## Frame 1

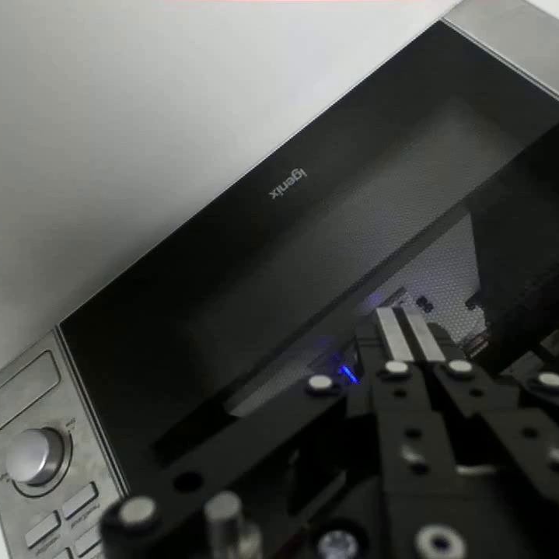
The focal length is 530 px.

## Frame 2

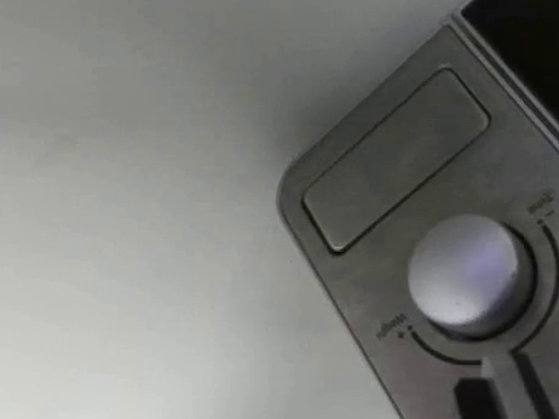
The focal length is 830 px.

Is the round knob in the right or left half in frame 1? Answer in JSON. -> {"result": "left"}
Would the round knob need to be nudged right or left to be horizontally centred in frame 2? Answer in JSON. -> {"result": "left"}
